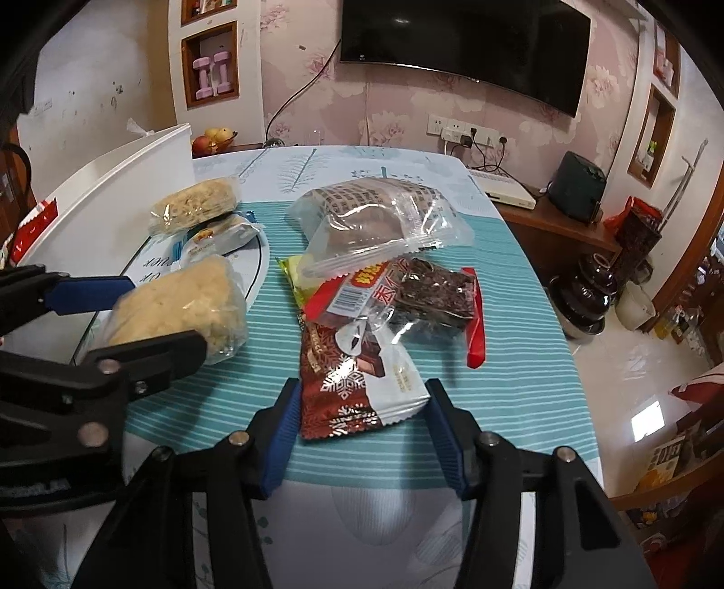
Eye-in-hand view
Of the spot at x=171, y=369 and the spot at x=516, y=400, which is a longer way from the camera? the spot at x=516, y=400
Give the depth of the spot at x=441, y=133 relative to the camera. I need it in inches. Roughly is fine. The depth is 40 inches.
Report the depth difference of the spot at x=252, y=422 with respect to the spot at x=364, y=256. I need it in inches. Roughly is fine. Estimated -2 inches.
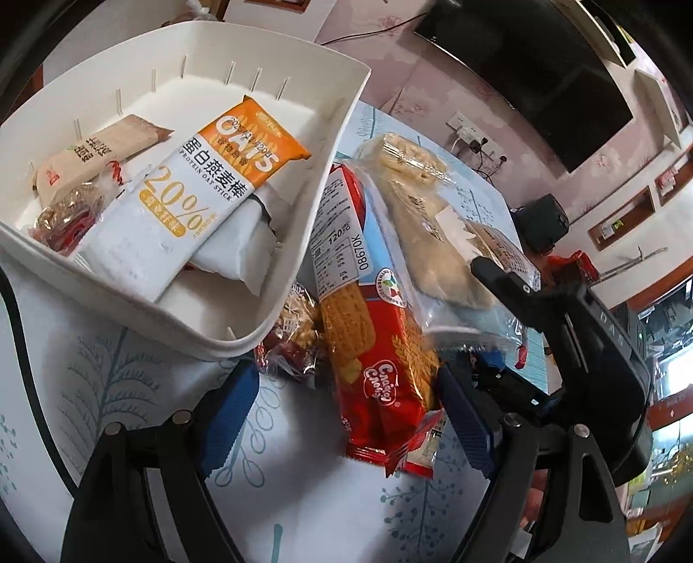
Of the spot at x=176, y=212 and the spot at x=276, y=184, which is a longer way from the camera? the spot at x=276, y=184
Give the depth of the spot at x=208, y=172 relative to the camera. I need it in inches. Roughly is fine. The depth is 4 inches.
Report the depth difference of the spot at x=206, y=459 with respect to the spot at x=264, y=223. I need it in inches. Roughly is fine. Estimated -3 inches.
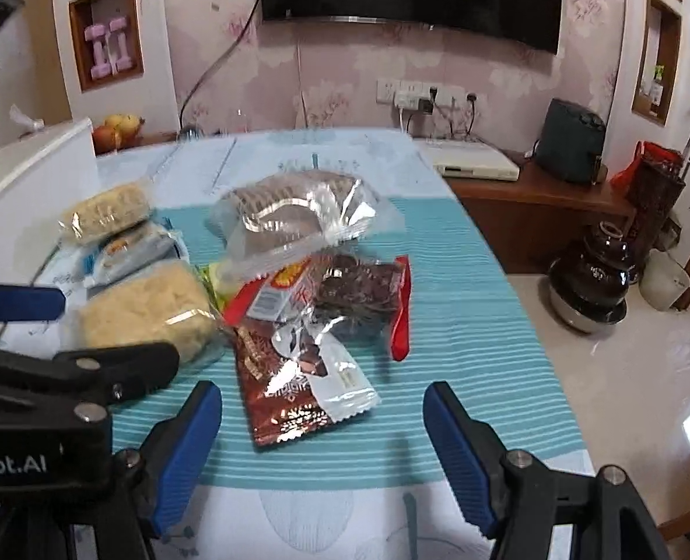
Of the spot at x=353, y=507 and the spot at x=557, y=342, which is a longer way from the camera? the spot at x=557, y=342
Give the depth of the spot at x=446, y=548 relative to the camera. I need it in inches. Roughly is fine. The depth is 4 inches.
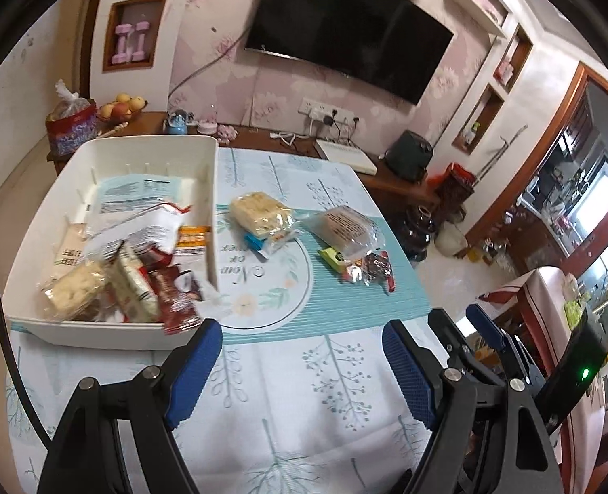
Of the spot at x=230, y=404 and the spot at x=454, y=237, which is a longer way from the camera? the spot at x=454, y=237
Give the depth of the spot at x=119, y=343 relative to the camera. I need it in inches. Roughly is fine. The depth is 7 inches.
